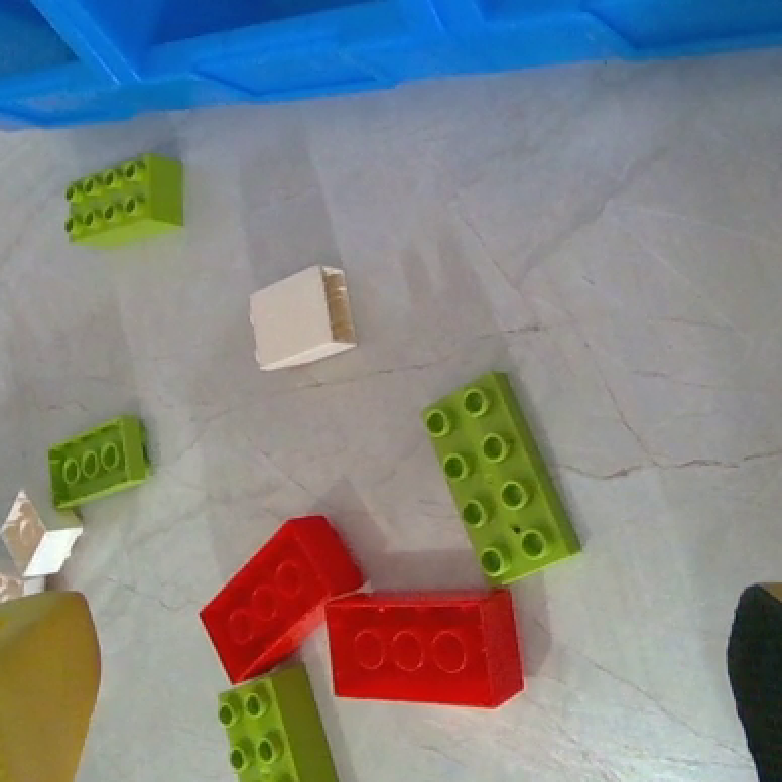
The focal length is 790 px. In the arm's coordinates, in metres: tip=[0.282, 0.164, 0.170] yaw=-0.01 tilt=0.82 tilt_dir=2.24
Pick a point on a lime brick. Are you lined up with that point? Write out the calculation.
Lime brick: at (520, 533)
Going straight down, the gripper lands at: (726, 522)
Offset right in the image ≈ -0.060 m
Offset up in the image ≈ -0.006 m
Image right, in the arm's axes = (cos(yaw), sin(yaw)) = (cos(-0.01), sin(-0.01)) = (1.000, -0.010)
Image up, in the arm's axes = (-sin(yaw), cos(yaw)) = (0.010, 1.000)
Move = offset right * image right + offset up * image up = -0.060 * (1.000, -0.010) + (-0.006) * (0.010, 1.000) = (-0.060, -0.005) m
Goal = tip + move = (0.282, 0.164) + (-0.060, -0.005) = (0.222, 0.159) m
Length of the move = sqrt((-0.060)^2 + (-0.005)^2) = 0.060 m
Lined up (within 0.02 m)? 0.060 >= 0.02, so no
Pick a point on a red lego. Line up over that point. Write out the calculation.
Red lego: at (418, 647)
Going straight down, the gripper lands at: (726, 522)
Offset right in the image ≈ -0.093 m
Offset up in the image ≈ -0.042 m
Image right, in the arm's axes = (cos(yaw), sin(yaw)) = (cos(-0.01), sin(-0.01)) = (1.000, -0.010)
Image up, in the arm's axes = (-sin(yaw), cos(yaw)) = (0.010, 1.000)
Move = offset right * image right + offset up * image up = -0.093 * (1.000, -0.010) + (-0.042) * (0.010, 1.000) = (-0.093, -0.041) m
Goal = tip + move = (0.282, 0.164) + (-0.093, -0.041) = (0.189, 0.123) m
Length of the move = sqrt((-0.093)^2 + (-0.041)^2) = 0.102 m
Lined up before the move (within 0.02 m)? 0.102 >= 0.02, so no
